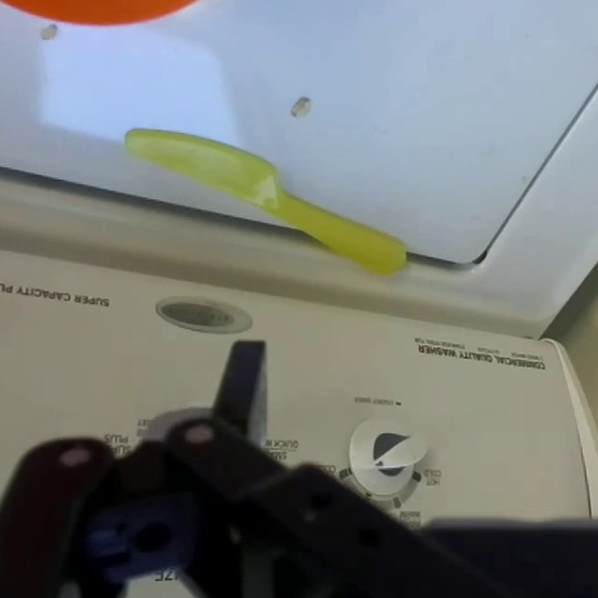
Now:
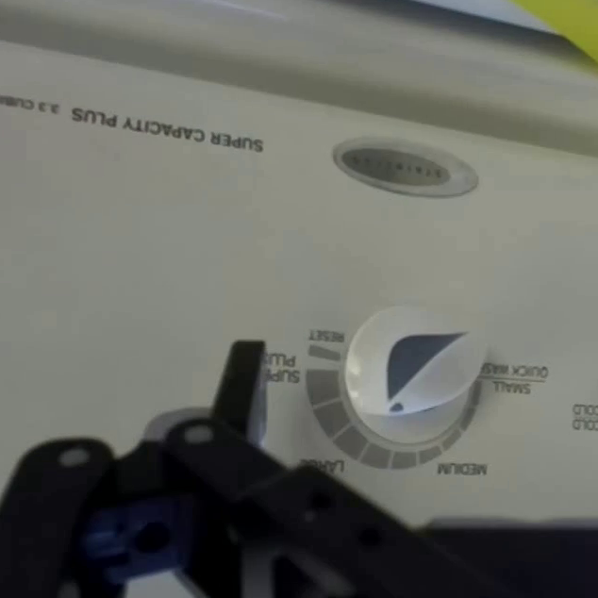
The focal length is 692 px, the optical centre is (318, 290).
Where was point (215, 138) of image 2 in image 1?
[77, 298]
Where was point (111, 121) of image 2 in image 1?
[9, 289]
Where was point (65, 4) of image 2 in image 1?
out of view
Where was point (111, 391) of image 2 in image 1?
[4, 461]
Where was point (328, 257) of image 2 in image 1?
[151, 372]
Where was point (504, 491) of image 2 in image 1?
hidden
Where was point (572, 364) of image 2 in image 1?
[315, 438]
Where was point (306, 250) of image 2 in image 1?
[136, 368]
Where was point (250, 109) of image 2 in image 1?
[101, 280]
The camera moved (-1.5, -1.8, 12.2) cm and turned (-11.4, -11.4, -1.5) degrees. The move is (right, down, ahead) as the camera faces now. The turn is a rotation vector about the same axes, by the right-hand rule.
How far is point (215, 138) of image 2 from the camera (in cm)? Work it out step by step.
Match in image 1: (77, 298)
Lens distortion: small
With the camera's turn undone = (77, 298) rotated by (11.4, 11.4, 1.5) degrees = (222, 157)
Shift in y = 157 - 138 = 19 px
Pixels from centre = 157 - 290 = -133 px
Depth = (focal length × move down - pixels from centre × move ahead) / shift = (692 × (-1.8) - (-133) × 12.2) / 19 = (-1245.6 - (-1622.6)) / 19 = 377 / 19 = 19.8 cm
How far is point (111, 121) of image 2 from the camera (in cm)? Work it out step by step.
Match in image 1: (9, 289)
Lens distortion: small
With the camera's turn undone = (9, 289) rotated by (11.4, 11.4, 1.5) degrees = (160, 148)
Shift in x = 160 - 111 = 49 px
Pixels from centre = 160 - 318 = -158 px
Depth = (focal length × move right - pixels from centre × move ahead) / shift = (692 × (-1.5) - (-158) × 12.2) / 49 = (-1038 - (-1927.6)) / 49 = 889.6 / 49 = 18.2 cm
